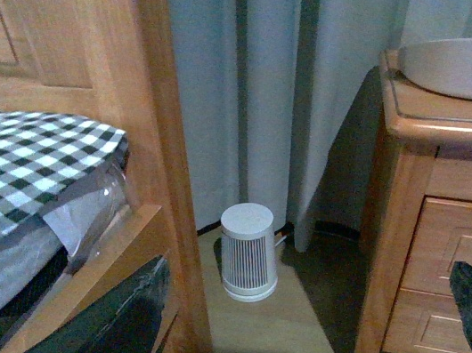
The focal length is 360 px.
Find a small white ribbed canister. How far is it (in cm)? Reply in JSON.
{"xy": [249, 250], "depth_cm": 74.7}
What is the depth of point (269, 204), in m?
0.866
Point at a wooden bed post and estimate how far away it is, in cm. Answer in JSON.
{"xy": [166, 183], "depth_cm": 38.6}
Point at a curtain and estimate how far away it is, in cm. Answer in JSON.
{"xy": [261, 95], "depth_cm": 73.2}
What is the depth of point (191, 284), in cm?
48.8
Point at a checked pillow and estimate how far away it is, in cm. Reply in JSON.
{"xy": [46, 156], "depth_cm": 29.5}
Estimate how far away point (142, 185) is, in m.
0.384
